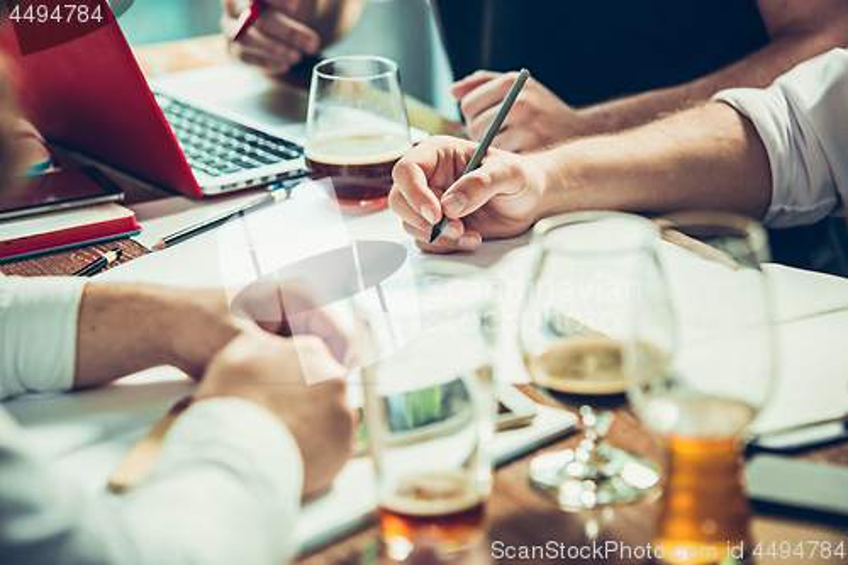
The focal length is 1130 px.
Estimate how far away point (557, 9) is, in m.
1.33
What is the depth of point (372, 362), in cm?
50.9
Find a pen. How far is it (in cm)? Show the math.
Location: (485, 141)
Edges: (429, 241), (526, 70)
Size in the image = √((526 − 429)² + (241 − 70)²) = 197 px
Actual size ≈ 14.6 cm
Distance from the camera = focal length × actual size / size in the image = 1130 × 14.6 / 197 = 83.7 cm
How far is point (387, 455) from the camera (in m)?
0.51
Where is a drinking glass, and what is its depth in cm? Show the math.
Location: (704, 379)
Edges: (697, 562), (711, 212)
Size in the image = √((711 − 697)² + (562 − 212)²) = 350 px
Actual size ≈ 16.0 cm
Distance from the camera = focal length × actual size / size in the image = 1130 × 16.0 / 350 = 51.7 cm
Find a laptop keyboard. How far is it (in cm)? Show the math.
Location: (223, 141)
Edges: (156, 100), (299, 156)
Size in the image = √((299 − 156)² + (156 − 100)²) = 154 px
Actual size ≈ 14.1 cm
Distance from the camera = focal length × actual size / size in the image = 1130 × 14.1 / 154 = 103.5 cm
